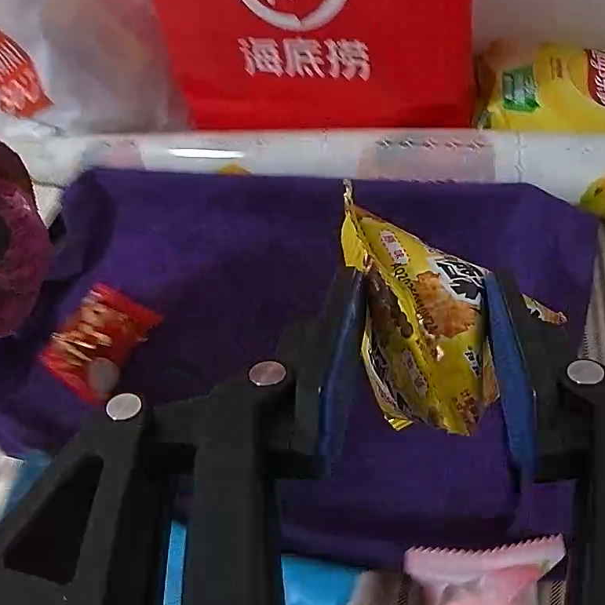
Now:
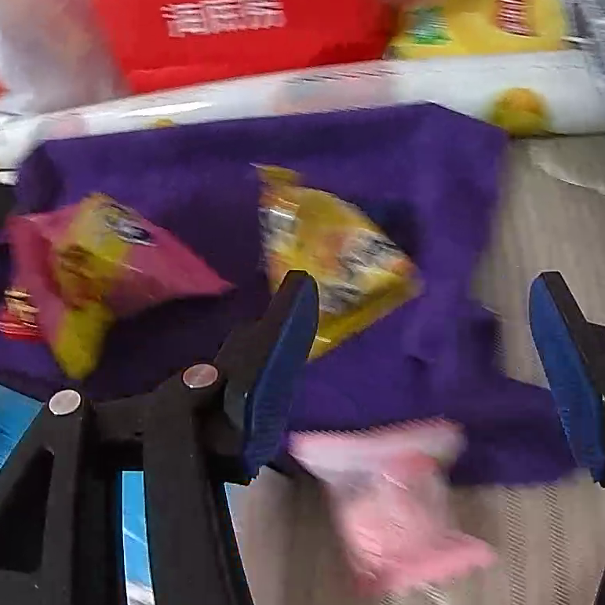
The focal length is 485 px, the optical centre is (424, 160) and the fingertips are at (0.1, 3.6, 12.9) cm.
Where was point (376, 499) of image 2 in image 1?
[479, 598]
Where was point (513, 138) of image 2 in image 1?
[604, 222]
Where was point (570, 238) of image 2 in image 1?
out of view
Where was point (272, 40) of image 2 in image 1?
[357, 91]
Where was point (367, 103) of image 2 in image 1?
[458, 176]
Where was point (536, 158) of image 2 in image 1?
out of view
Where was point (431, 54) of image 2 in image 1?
[524, 125]
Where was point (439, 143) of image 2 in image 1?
[531, 226]
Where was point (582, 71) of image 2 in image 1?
out of view
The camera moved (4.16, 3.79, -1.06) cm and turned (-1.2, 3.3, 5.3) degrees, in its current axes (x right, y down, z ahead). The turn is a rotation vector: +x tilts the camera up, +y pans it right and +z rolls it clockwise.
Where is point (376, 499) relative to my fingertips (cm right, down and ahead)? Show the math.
Same point in image 1: (479, 598)
Lens distortion: too large to triangulate
Estimated depth ≈ 13.1 cm
Right of the camera ≈ -1.6 cm
Down from the camera ≈ 11.2 cm
Offset = (right, down, depth) − fingertips = (-1.6, 11.2, 13.1) − (0.1, 3.6, 12.9) = (-1.7, 7.6, 0.2) cm
Would closing now pinch that exact spot? no
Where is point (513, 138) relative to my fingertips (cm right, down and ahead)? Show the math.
Same point in image 1: (604, 222)
Lens distortion: too large to triangulate
Estimated depth ≈ 32.4 cm
Right of the camera ≈ 6.1 cm
Down from the camera ≈ -1.5 cm
Offset = (right, down, depth) − fingertips = (6.1, -1.5, 32.4) − (0.1, 3.6, 12.9) = (6.0, -5.1, 19.5) cm
Would closing now pinch that exact spot? no
